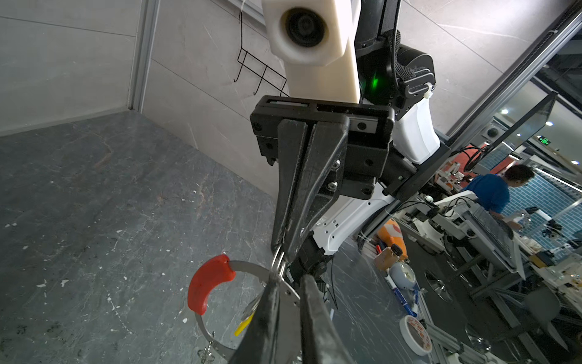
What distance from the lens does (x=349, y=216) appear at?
460 millimetres

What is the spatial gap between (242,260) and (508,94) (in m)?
0.829

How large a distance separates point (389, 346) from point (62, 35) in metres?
1.120

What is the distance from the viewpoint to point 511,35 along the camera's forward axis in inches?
20.28

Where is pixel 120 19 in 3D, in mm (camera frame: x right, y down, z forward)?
(-500, -445, 576)

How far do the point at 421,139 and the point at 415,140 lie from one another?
1.5 centimetres

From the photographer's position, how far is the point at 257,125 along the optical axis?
157 mm

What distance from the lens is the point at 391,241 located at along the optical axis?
88.1 cm

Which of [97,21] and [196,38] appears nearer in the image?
[97,21]

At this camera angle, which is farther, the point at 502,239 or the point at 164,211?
the point at 502,239

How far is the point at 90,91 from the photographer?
60.5 centimetres

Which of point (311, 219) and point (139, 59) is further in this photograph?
point (139, 59)

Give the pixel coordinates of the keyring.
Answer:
[251,267]

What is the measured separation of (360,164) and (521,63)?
0.712 m

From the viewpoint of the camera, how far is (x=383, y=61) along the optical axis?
20.2cm

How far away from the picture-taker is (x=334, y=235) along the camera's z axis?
1.555ft

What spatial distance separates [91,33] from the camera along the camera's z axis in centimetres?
53.1

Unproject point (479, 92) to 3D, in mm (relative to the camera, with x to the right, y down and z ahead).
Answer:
(547, -243, 582)
